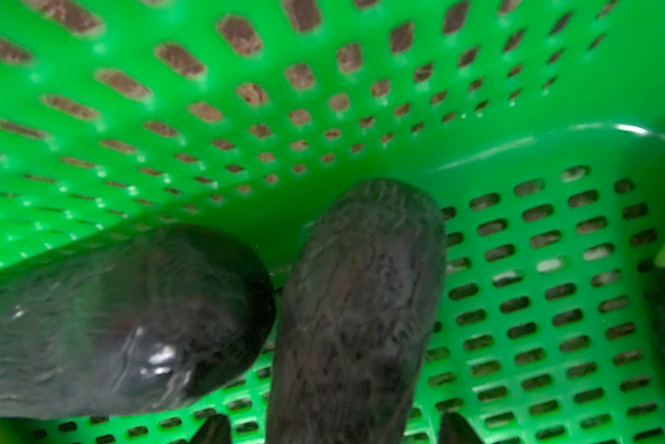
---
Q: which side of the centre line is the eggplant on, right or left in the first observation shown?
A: Left.
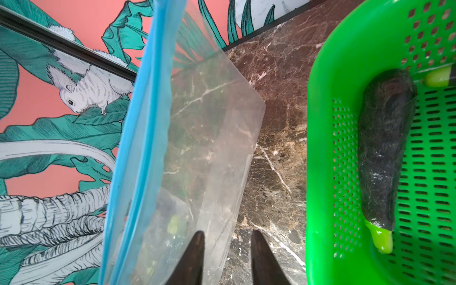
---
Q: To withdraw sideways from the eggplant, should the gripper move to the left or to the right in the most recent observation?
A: Left.
